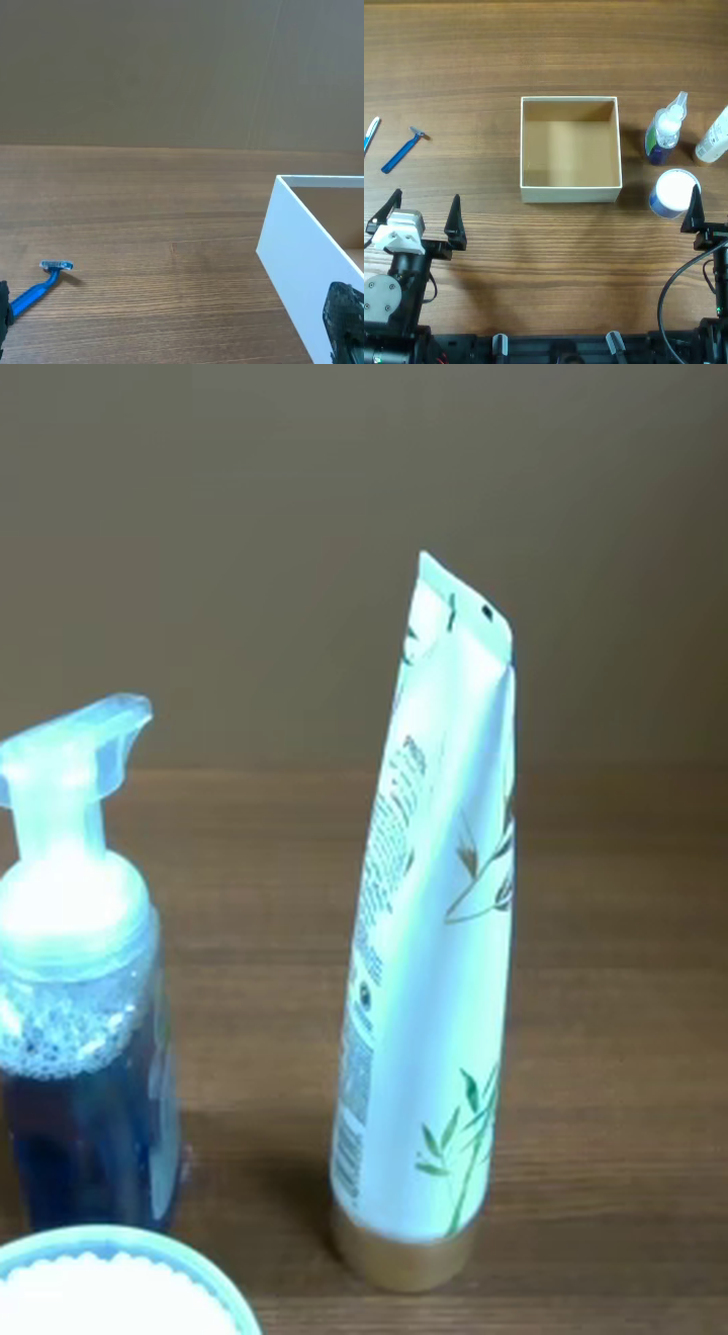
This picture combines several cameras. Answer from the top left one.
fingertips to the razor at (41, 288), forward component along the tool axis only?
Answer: The forward distance from the fingertips along the gripper's axis to the razor at (41, 288) is 16.3 centimeters.
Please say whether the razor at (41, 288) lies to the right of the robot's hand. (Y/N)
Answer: N.
